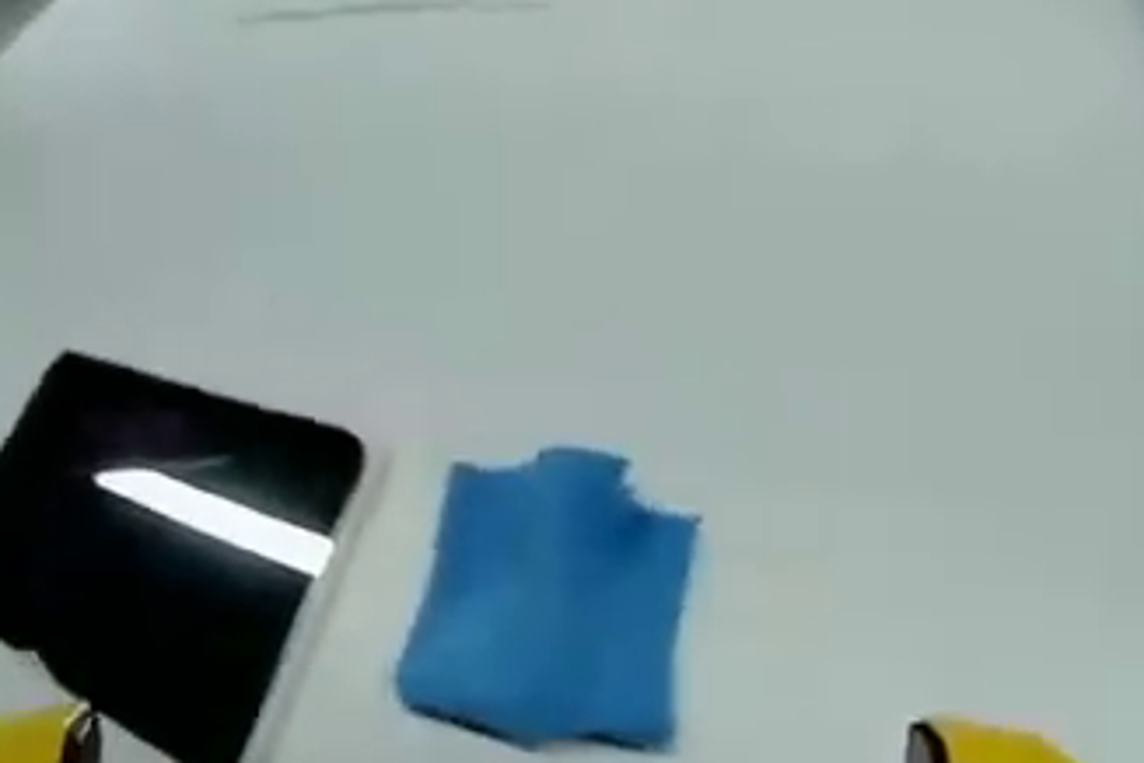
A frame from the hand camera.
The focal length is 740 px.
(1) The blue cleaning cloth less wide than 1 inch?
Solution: no
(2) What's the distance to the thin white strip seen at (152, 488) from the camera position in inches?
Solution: approx. 12.7 inches
